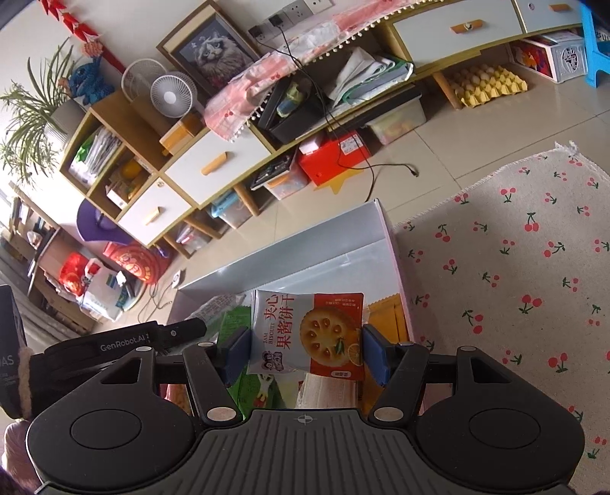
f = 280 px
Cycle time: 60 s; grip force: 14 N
Input: Could you work out the distance between the cherry-print cloth near (514, 267) and the jam biscuit packet near (307, 335)? In meters, please.
Output: 0.149 m
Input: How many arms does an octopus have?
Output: An octopus has eight arms.
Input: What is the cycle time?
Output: The cycle time is 60 s.
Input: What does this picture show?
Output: A black gripper holds an orange and white snack packet over an open box of packets, in a cluttered room with a cabinet and a patterned cloth.
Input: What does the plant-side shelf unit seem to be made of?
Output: Wood
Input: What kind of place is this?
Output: A cluttered room in a home
